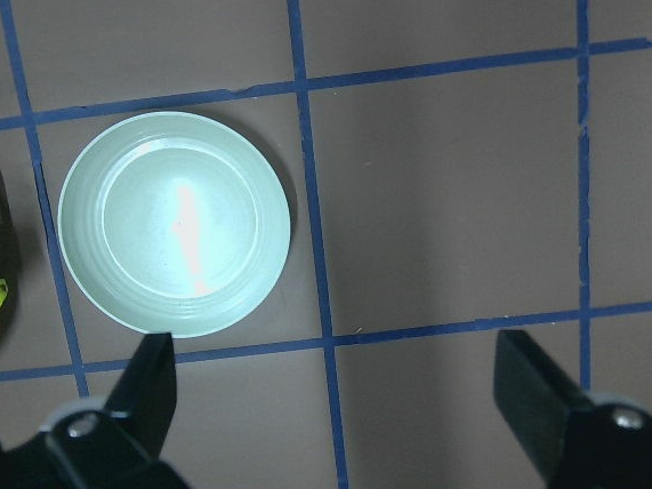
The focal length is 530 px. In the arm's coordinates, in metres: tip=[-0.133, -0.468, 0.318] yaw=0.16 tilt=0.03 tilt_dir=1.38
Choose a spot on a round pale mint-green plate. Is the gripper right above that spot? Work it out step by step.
Round pale mint-green plate: at (174, 211)
Going straight down, the gripper lands at: (312, 194)
Offset right in the picture ≈ -0.124 m
Offset up in the picture ≈ -0.012 m
Picture right, in the arm's axes = (cos(yaw), sin(yaw)) = (cos(0.16), sin(0.16)) = (0.987, 0.159)
Picture up, in the arm's axes = (-sin(yaw), cos(yaw)) = (-0.159, 0.987)
Move = offset right × picture right + offset up × picture up = -0.124 × (0.987, 0.159) + (-0.012) × (-0.159, 0.987) = (-0.120, -0.032) m
Target = tip + move = (-0.133, -0.468) + (-0.120, -0.032) = (-0.253, -0.500) m
Distance to move = √((-0.120)² + (-0.032)²) = 0.124 m
Lined up (within 0.02 m)? 0.124 ≥ 0.02, so no
